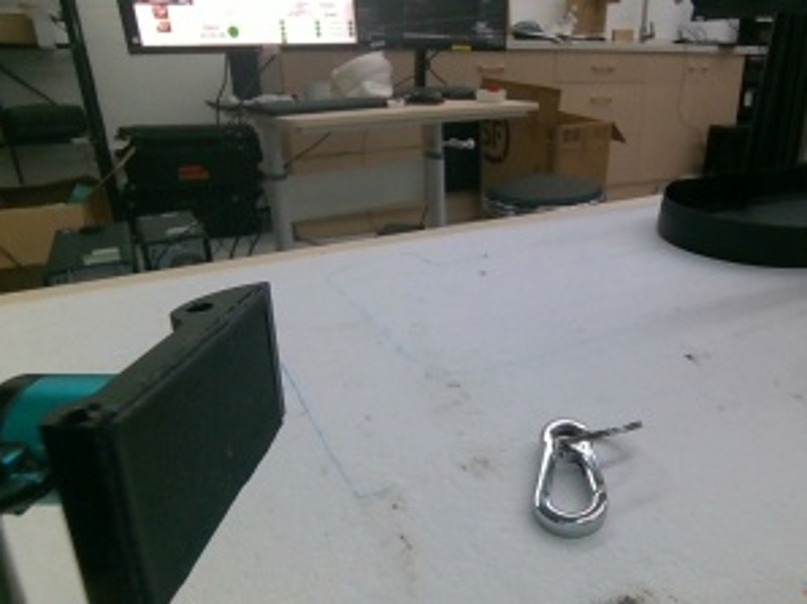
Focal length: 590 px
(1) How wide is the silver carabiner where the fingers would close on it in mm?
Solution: 22
